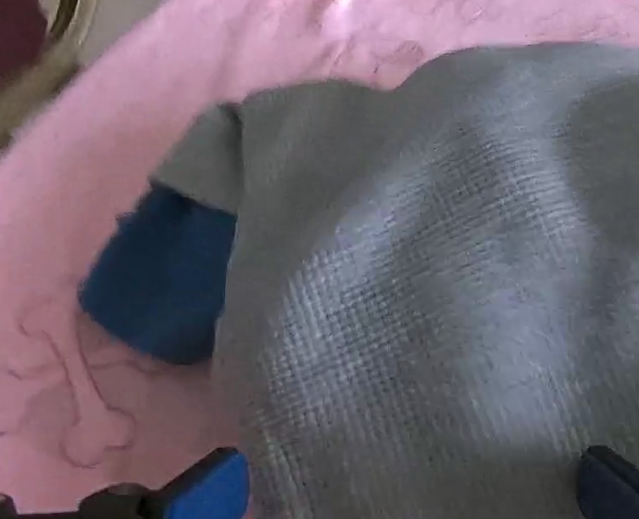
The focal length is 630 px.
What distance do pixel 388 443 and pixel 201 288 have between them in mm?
106

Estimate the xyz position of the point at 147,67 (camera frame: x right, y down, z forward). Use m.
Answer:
(-0.110, -0.120, 0.374)

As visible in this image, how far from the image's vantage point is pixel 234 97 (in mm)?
342

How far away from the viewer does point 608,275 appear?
15.5 cm

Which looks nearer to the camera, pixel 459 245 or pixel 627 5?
pixel 459 245

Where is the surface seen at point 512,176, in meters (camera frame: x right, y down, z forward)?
(0.056, -0.025, 0.176)

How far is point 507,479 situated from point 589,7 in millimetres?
349

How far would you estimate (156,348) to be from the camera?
233 mm

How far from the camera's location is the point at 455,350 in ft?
0.523

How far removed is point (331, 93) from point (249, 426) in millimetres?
135

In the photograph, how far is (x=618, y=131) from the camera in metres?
0.178

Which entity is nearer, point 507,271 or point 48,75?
point 507,271

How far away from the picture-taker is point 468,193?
17.8cm

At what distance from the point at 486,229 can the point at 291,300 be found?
0.191 feet

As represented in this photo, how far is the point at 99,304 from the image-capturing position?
0.246 m

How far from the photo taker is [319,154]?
214 mm

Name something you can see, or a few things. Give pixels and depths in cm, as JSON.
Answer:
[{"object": "blue garment", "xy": [157, 273], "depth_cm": 24.3}, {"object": "grey knitted garment", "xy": [489, 273], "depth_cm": 16.6}]

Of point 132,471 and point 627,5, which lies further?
point 627,5
